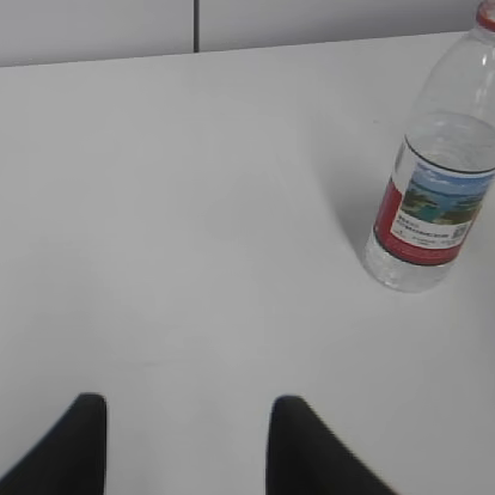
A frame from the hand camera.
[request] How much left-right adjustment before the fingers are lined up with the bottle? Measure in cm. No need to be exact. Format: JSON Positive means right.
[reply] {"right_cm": 15}
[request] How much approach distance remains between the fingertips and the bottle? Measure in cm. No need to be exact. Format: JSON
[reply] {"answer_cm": 26}
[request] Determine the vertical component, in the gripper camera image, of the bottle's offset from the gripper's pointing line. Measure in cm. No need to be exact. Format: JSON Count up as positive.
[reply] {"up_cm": 1}
